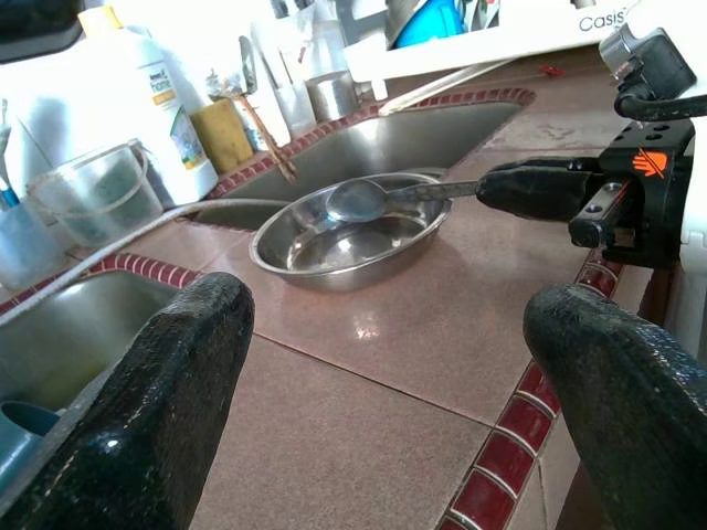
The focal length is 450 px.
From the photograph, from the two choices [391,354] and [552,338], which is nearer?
[552,338]

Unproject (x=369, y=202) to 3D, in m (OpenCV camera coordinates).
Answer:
(0.010, -0.045, 0.333)

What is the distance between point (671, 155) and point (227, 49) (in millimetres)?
570

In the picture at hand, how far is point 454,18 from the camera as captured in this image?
0.725m

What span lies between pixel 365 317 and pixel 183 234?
11.61 inches

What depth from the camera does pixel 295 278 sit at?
28.2cm

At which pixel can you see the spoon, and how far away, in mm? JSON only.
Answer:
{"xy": [365, 199], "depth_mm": 334}

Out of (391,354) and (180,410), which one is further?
(391,354)

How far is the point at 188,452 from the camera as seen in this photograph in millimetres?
69

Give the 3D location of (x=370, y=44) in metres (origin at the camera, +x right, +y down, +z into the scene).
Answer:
(0.025, -0.388, 0.788)

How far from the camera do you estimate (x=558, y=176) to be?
0.705ft

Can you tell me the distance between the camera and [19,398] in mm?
454

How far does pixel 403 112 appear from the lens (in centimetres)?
72.6

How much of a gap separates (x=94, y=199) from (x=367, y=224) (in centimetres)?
30.4

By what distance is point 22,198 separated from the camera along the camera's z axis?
1.534 ft

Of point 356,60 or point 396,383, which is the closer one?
point 396,383

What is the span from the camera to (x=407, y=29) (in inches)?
30.29

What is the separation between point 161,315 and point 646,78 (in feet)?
0.570
